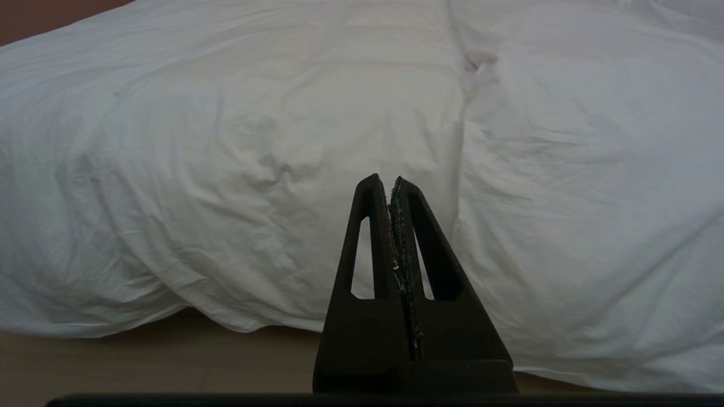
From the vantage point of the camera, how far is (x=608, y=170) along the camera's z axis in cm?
46.5

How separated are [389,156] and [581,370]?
0.41 metres

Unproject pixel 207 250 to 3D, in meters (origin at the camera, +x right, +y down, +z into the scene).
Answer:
(-0.244, 0.073, 0.577)

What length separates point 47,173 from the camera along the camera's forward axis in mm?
592

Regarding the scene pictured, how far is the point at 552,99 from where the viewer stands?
0.49 metres

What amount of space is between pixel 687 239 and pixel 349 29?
777 mm

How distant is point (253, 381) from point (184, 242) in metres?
0.42

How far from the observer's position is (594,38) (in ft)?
1.95

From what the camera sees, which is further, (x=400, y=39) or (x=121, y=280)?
(x=400, y=39)

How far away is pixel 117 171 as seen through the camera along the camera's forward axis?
56.6 centimetres

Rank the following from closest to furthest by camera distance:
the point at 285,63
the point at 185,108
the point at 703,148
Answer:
the point at 703,148 → the point at 185,108 → the point at 285,63

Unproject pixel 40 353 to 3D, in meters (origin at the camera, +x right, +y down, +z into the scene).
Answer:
(-0.786, 0.363, 0.890)

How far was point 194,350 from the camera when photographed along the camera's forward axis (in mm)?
878

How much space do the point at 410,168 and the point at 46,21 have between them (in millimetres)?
2054

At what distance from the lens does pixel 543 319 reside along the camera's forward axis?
48.4cm

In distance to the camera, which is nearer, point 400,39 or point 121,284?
point 121,284

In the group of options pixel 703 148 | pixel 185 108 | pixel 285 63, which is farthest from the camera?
pixel 285 63

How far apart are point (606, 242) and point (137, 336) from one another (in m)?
1.02

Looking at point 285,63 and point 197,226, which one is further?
point 285,63

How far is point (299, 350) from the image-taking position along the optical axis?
0.87 m

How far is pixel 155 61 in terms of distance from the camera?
0.74 m

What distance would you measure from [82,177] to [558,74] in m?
0.74

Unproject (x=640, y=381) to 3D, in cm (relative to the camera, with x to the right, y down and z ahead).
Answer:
(38.2, 24.4, 50.0)
